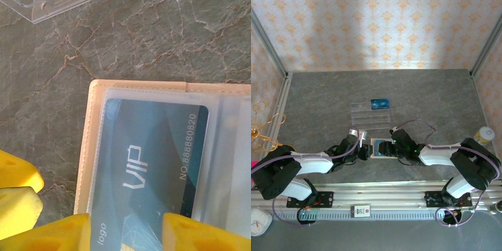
Query: how much further does the gripper need to advance to be level with the credit card seen at (142,168)
A rough figure will do.
Result: 1 inch.
Query: Is the card holder seen at (83,175) positioned less than 1.2 inches from the arm's fingertips?
[a] No
[b] Yes
Result: a
Query: For this frame, decide whether the end effector is aligned with the credit card seen at (142,168) to within 1 inch.
[a] No
[b] Yes
Result: b
